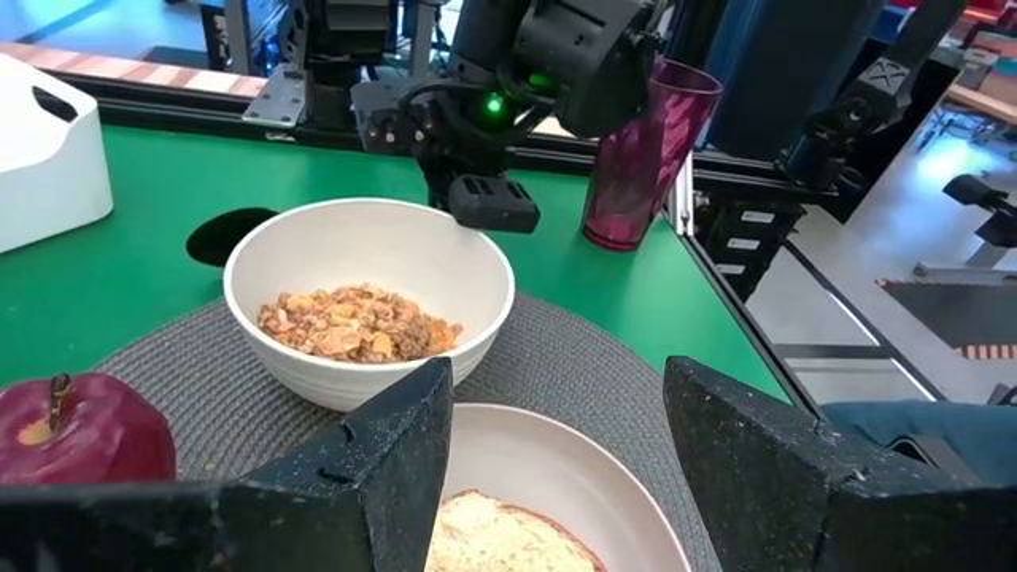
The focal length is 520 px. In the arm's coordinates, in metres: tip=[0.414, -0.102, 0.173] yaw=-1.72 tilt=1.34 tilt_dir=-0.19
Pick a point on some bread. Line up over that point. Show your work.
Bread: pixel (501, 537)
Going straight down, the gripper lands: below the image
Error right in the image ≈ 0.013 m
Error up in the image ≈ 0.049 m
Image right, in the arm's axes = (cos(yaw), sin(yaw)) = (cos(-1.72), sin(-1.72)) = (-0.149, -0.989)
Image up, in the arm's axes = (-sin(yaw), cos(yaw)) = (0.989, -0.149)
Move = error right * image right + error up * image up = 0.013 * (-0.149, -0.989) + 0.049 * (0.989, -0.149) = (0.047, -0.020) m
New position = tip + move = (0.414, -0.102) + (0.047, -0.020) = (0.461, -0.122) m
Length of the move = sqrt(0.047^2 + (-0.020)^2) = 0.051 m
Lined up before moving (within 0.02 m)? 0.051 >= 0.02, so no
